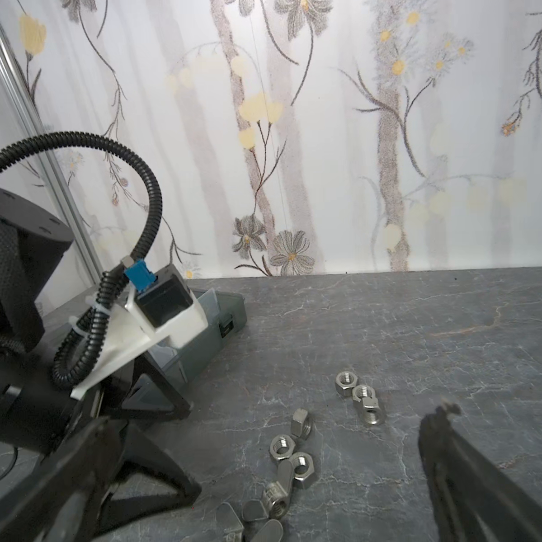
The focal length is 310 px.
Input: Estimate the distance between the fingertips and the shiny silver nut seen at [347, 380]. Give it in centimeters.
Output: 29.7 cm
